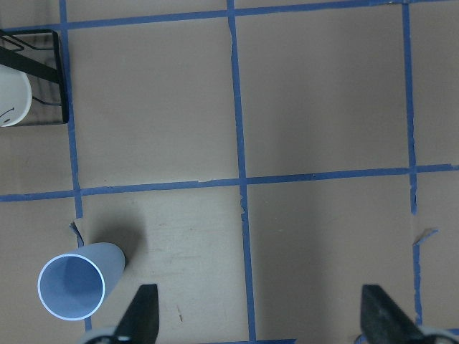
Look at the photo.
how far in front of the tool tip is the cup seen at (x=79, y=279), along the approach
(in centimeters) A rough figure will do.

28

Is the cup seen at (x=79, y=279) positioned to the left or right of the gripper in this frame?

left

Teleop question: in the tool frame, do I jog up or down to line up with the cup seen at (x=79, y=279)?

down

